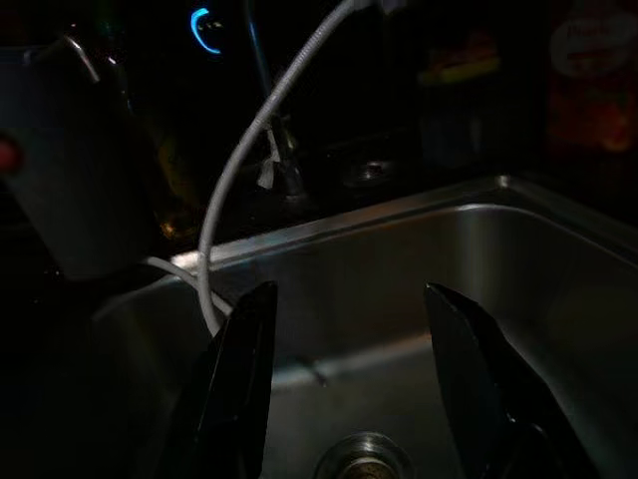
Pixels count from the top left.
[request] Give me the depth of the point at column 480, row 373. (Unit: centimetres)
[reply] 7.6 cm
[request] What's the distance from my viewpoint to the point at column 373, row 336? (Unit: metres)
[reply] 0.520 m
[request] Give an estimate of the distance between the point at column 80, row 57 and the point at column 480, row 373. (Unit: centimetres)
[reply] 36.3 cm
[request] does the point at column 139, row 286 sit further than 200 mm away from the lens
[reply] Yes
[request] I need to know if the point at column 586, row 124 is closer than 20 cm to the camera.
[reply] No
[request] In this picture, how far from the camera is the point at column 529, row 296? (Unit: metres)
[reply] 0.452 m
